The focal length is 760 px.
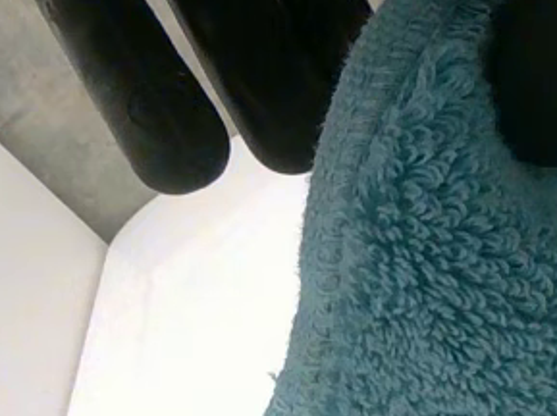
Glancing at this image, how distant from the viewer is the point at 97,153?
0.731 meters

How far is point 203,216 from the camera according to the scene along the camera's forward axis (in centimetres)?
64.4

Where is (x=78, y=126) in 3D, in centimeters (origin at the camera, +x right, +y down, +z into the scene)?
(-18.0, -7.6, 71.8)

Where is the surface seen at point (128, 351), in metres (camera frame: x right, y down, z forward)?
(-0.103, 0.100, 0.552)

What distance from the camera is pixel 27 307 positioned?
0.590 m

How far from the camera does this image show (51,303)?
61.5 centimetres

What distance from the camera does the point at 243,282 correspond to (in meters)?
0.515

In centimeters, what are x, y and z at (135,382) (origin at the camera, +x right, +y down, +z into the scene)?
(-9.0, 11.3, 51.0)

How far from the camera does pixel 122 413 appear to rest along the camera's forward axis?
49.4 cm

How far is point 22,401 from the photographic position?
52.7 centimetres

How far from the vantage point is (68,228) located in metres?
0.716

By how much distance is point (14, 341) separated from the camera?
55.6 centimetres
